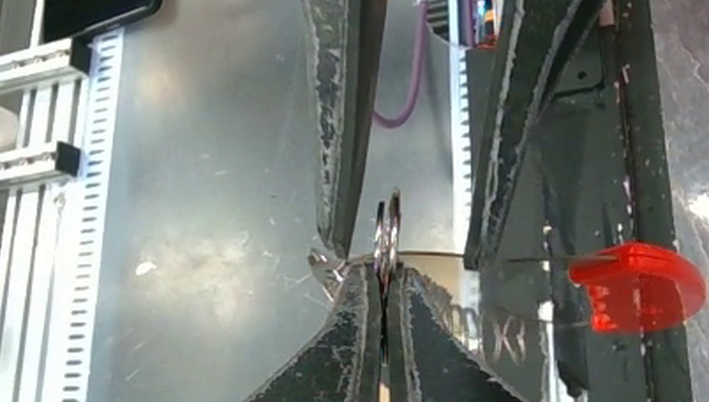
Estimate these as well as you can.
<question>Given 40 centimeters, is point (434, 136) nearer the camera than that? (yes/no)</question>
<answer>no</answer>
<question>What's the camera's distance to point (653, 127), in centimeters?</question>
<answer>Its depth is about 53.1 centimeters.</answer>
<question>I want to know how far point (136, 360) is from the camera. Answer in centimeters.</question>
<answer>Looks like 66.1 centimeters.</answer>
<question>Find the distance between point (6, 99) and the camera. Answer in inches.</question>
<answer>Estimated at 32.2 inches.</answer>
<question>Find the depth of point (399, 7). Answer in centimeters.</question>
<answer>Its depth is about 64.0 centimeters.</answer>
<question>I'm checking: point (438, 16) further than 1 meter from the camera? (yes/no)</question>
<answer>no</answer>
